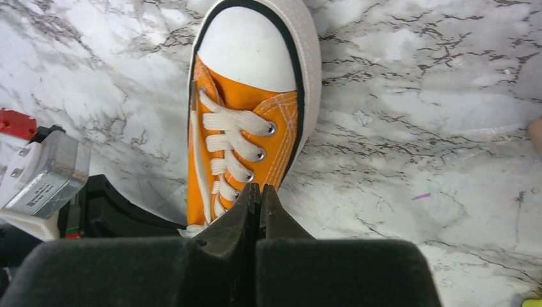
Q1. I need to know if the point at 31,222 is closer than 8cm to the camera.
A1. No.

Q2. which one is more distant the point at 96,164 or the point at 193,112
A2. The point at 96,164.

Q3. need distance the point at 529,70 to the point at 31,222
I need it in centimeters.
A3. Around 28.5cm.

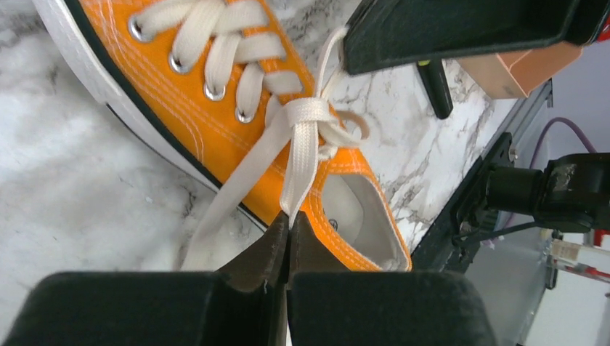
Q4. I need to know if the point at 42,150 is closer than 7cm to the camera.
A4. No.

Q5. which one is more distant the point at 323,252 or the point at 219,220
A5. The point at 219,220.

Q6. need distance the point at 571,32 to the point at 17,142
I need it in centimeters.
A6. Around 21.8cm.

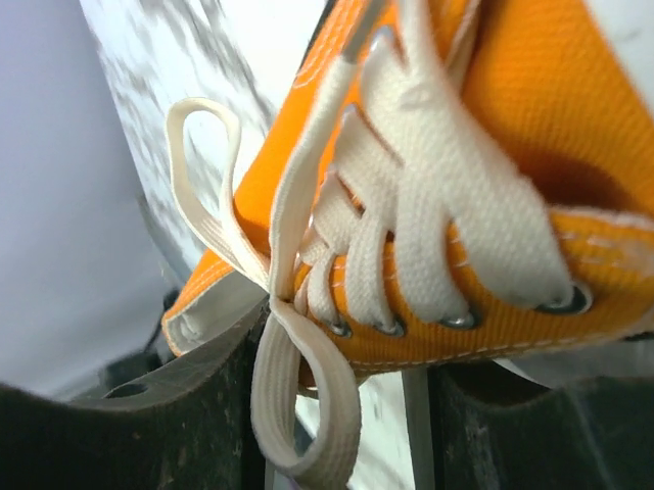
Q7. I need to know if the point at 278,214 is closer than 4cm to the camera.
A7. No.

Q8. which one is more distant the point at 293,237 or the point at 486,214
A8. The point at 293,237.

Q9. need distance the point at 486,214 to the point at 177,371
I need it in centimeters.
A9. Around 6.3cm.

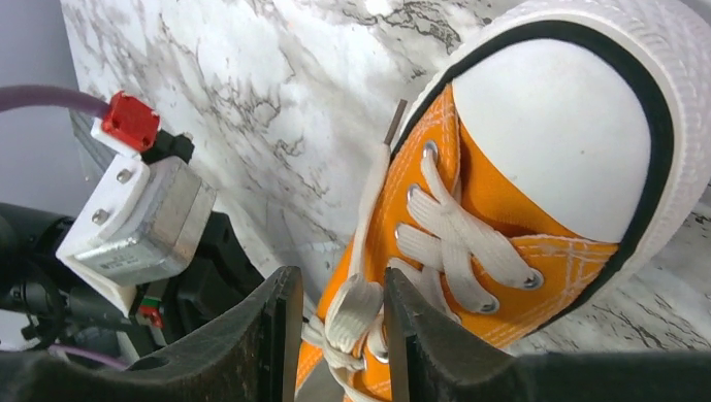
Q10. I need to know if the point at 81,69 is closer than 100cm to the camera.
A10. Yes.

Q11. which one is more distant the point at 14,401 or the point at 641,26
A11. The point at 641,26.

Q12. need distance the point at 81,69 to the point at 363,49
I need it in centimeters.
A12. Around 47.4cm.

